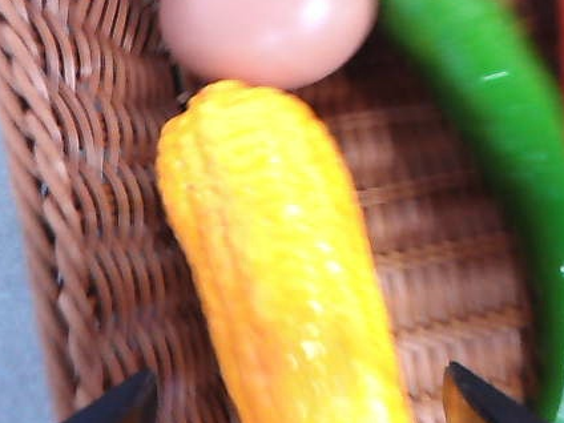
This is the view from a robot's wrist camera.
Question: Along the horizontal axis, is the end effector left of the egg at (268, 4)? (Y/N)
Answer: N

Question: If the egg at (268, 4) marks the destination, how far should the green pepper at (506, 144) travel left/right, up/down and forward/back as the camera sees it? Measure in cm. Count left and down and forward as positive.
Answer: 6.5, -3.6, -0.8

